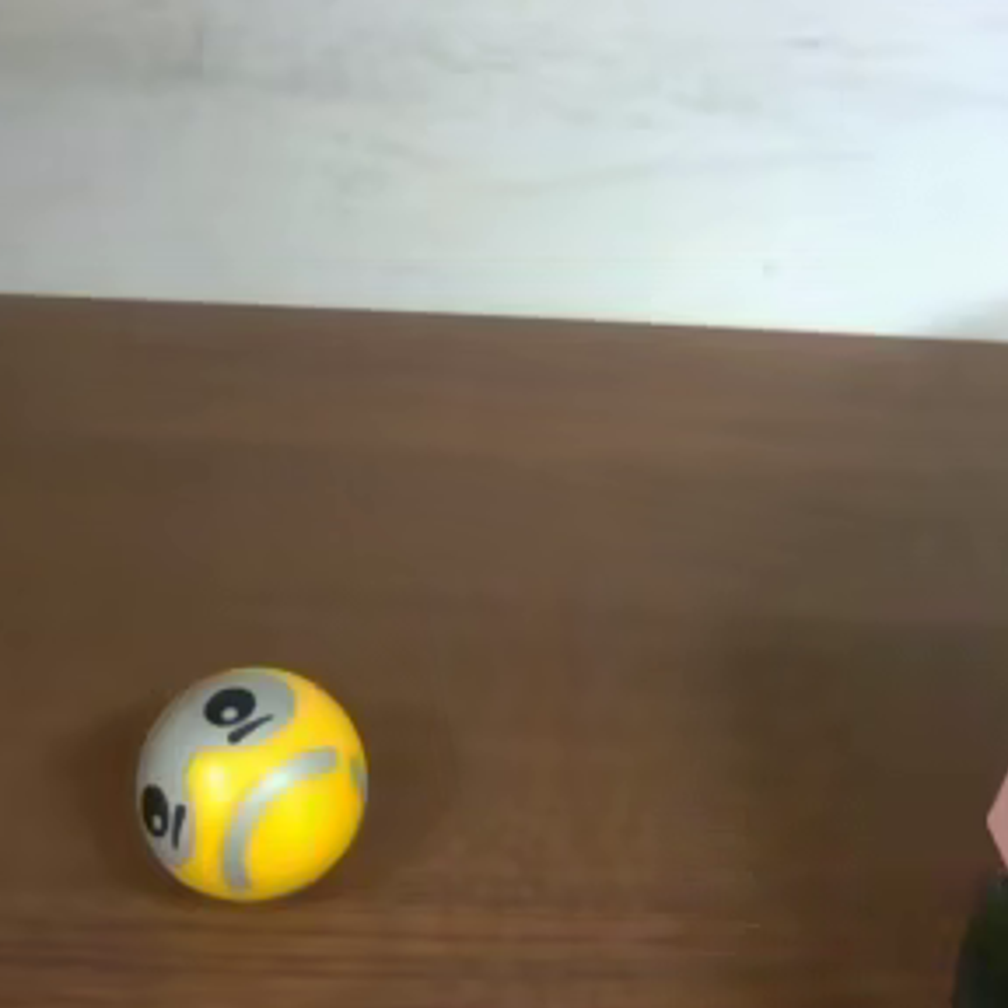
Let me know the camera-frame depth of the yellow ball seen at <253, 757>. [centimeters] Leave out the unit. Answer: 27.4
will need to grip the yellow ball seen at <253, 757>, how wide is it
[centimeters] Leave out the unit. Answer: 5.7
